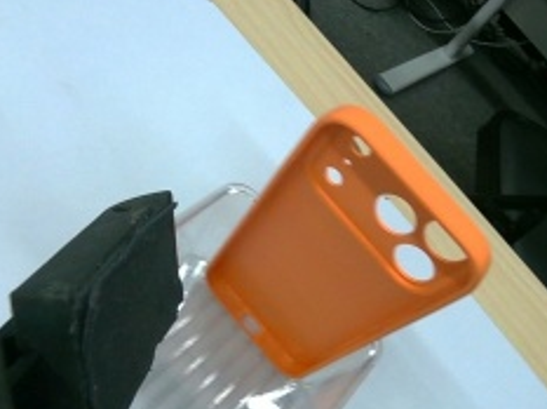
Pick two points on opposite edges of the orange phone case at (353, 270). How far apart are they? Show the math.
Actual size ≈ 7.5 cm
Edge pixels: (272, 179), (402, 325)
Size in the image = √((402 - 272)² + (325 - 179)²) = 195 px
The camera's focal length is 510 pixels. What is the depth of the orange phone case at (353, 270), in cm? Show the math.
Depth = focal length × actual size / size in the image = 510 × 7.5 / 195 = 19.6 cm
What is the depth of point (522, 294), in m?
0.412
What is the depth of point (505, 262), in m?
0.421
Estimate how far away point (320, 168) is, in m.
0.190
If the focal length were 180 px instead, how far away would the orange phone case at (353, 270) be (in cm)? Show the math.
Depth = focal length × actual size / size in the image = 180 × 7.5 / 195 = 6.9 cm
